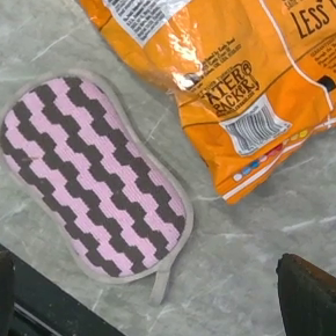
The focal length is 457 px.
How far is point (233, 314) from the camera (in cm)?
35.3
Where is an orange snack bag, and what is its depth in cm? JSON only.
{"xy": [246, 13], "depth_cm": 28.1}
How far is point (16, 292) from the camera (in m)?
0.345
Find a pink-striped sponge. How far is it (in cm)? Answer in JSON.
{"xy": [93, 175], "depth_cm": 31.1}
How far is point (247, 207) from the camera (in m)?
0.339
